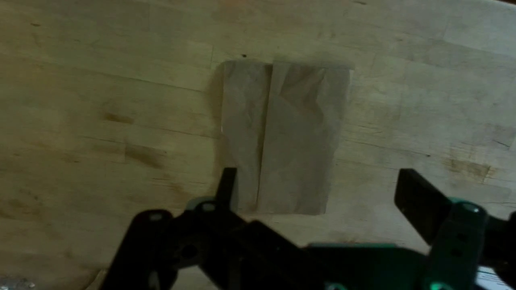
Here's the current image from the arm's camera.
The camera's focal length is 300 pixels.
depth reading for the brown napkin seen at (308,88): 29.8 centimetres
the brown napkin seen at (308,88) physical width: 8.0 centimetres
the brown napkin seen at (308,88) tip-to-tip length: 16.7 centimetres
